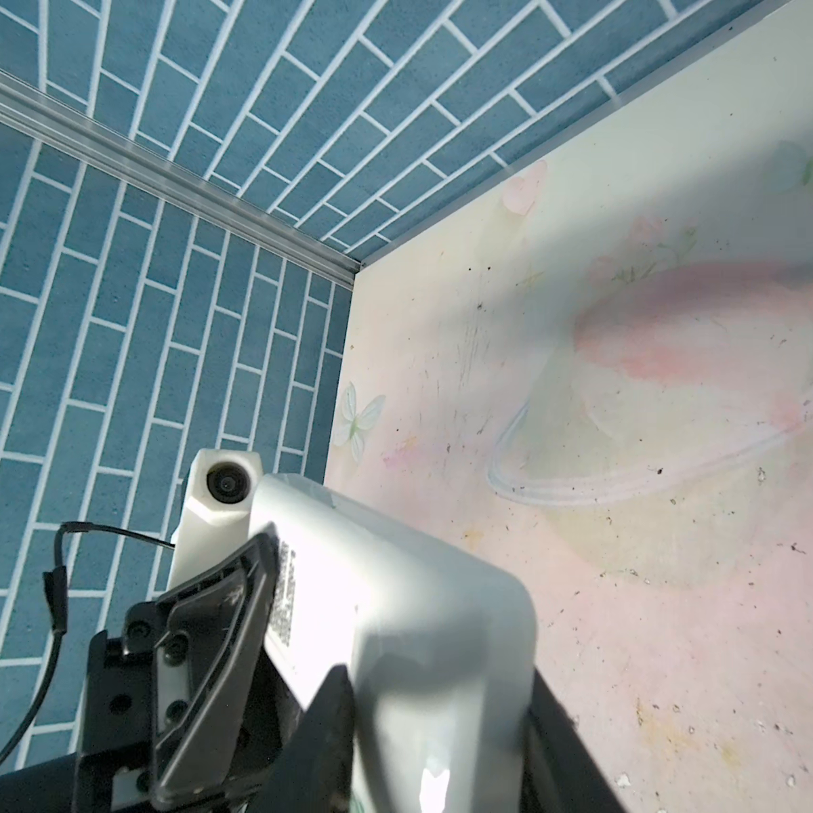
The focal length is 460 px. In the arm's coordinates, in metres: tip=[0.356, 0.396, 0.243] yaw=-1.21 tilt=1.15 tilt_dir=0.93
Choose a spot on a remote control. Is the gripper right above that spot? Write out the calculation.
Remote control: at (400, 598)
Spot straight below the gripper: (773, 657)
Gap right in the picture ≈ 0.008 m (measured in the arm's xy plane; from this camera angle, the point appears left of the landing spot)
Gap up in the picture ≈ 0.015 m
Picture right, in the arm's axes = (cos(yaw), sin(yaw)) = (cos(-1.21), sin(-1.21)) = (0.353, -0.936)
Picture up, in the arm's axes = (-sin(yaw), cos(yaw)) = (0.936, 0.353)
Move = gap right × picture right + gap up × picture up = 0.008 × (0.353, -0.936) + 0.015 × (0.936, 0.353) = (0.017, -0.002) m
New position = tip + move = (0.356, 0.396) + (0.017, -0.002) = (0.373, 0.394) m
Distance to move = √(0.017² + (-0.002)²) = 0.017 m
Lined up (within 0.02 m)? 0.017 < 0.02, so yes
